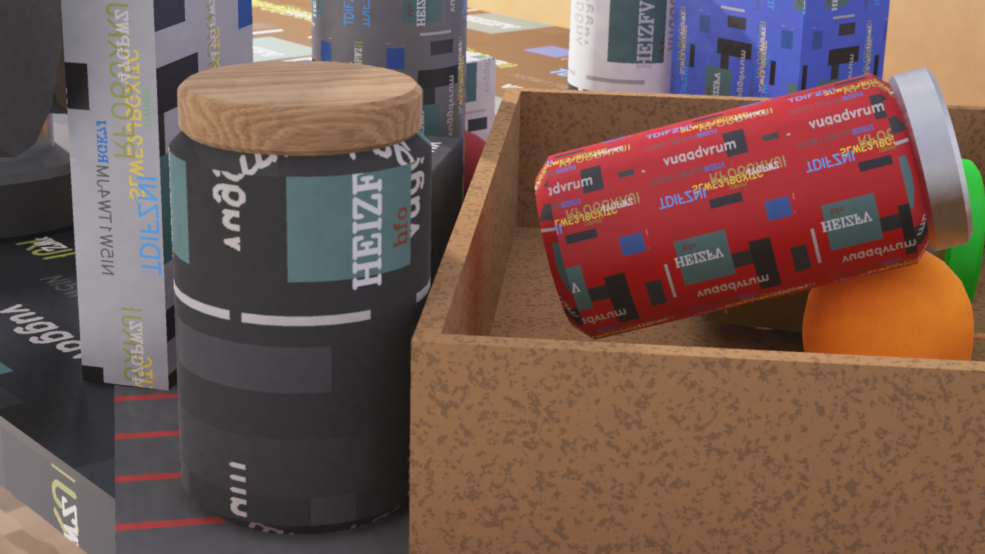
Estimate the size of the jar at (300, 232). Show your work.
Physical size ≈ 15.4 cm
Edge pixels: (300, 61), (300, 533)
Size in the image = 533 − 61 = 472 px
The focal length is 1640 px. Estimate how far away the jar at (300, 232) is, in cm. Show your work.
Distance = focal length × physical size / size in the image = 1640 × 15.4 / 472 = 53.5 cm
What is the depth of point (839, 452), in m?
0.483
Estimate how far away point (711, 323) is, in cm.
72.1
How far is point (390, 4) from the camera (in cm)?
76.5
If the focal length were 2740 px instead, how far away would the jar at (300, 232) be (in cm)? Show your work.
Distance = focal length × physical size / size in the image = 2740 × 15.4 / 472 = 89.4 cm
